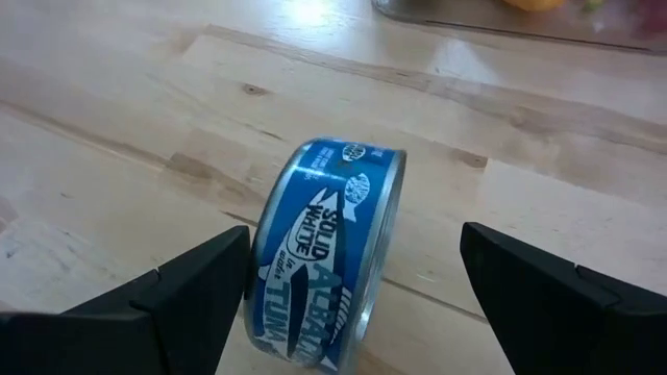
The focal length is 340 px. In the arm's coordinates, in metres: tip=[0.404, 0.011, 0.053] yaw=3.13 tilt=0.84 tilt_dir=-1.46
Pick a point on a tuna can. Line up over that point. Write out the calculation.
Tuna can: pixel (324, 259)
Going straight down, the gripper lands at: (364, 241)
Error right in the image ≈ -0.010 m
Error up in the image ≈ -0.011 m
Image right, in the arm's axes = (cos(yaw), sin(yaw)) = (cos(3.13), sin(3.13)) = (-1.000, 0.012)
Image up, in the arm's axes = (-sin(yaw), cos(yaw)) = (-0.012, -1.000)
Move = error right * image right + error up * image up = -0.010 * (-1.000, 0.012) + (-0.011) * (-0.012, -1.000) = (0.010, 0.011) m
Goal = tip + move = (0.404, 0.011) + (0.010, 0.011) = (0.414, 0.022) m
Length of the move = sqrt(0.010^2 + 0.011^2) = 0.015 m
Lined up before moving (within 0.02 m)? 0.015 < 0.02, so yes
